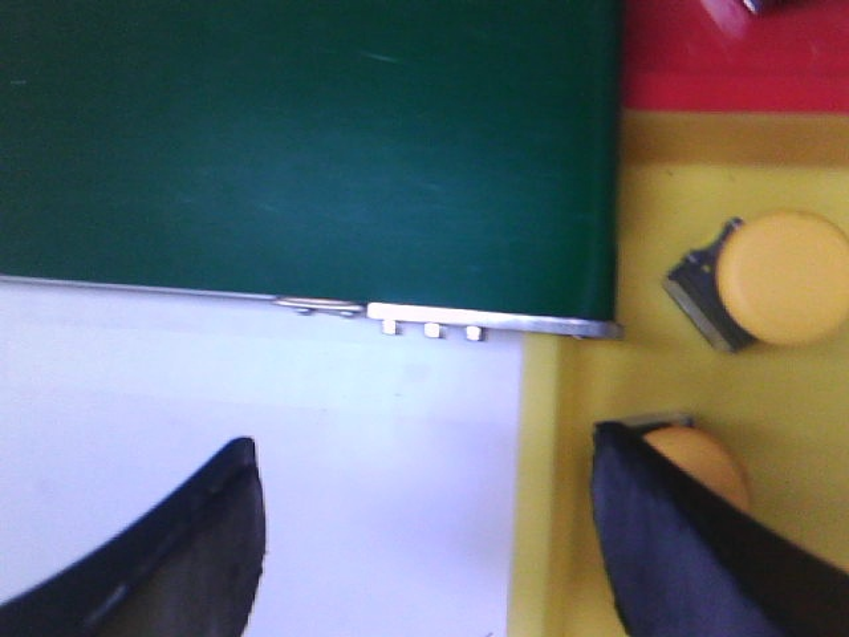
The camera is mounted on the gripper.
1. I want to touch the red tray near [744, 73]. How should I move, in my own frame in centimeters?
right: 11.2, up: 6.5, forward: 15.2
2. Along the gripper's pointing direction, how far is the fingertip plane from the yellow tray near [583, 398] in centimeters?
14.1
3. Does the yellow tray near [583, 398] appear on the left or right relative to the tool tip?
right
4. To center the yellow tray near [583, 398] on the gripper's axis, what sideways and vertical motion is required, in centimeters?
right: 6.3, down: 6.0
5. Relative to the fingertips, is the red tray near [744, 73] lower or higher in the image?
higher
